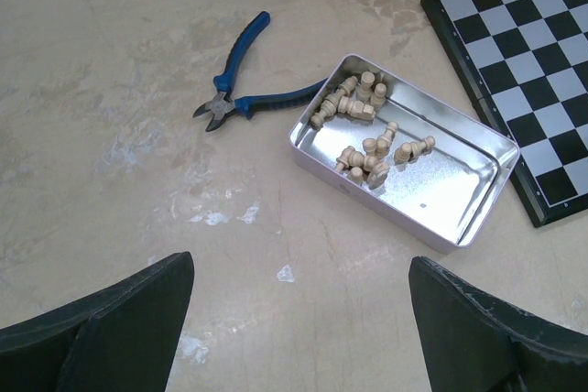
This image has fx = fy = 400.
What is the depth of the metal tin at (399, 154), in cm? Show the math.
Real size ≈ 12.6 cm
Endpoints: (369, 207), (433, 98)
Size in the image = √((433 − 369)² + (207 − 98)²) = 126 px
Distance from the camera = focal length × real size / size in the image = 400 × 12.6 / 126 = 40.0 cm
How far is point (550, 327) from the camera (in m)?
0.083
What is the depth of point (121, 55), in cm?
44.8
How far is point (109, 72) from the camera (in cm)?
44.2
